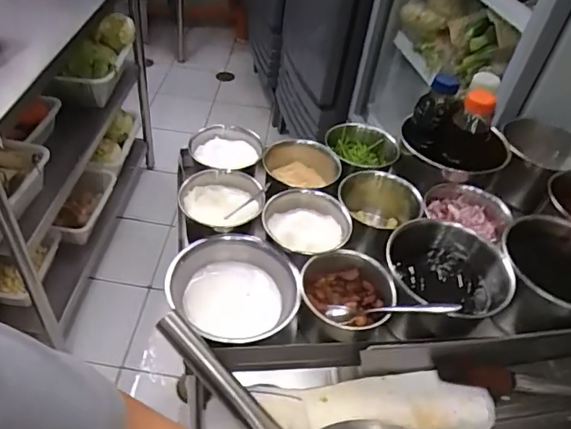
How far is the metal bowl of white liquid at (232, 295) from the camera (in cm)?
65.1
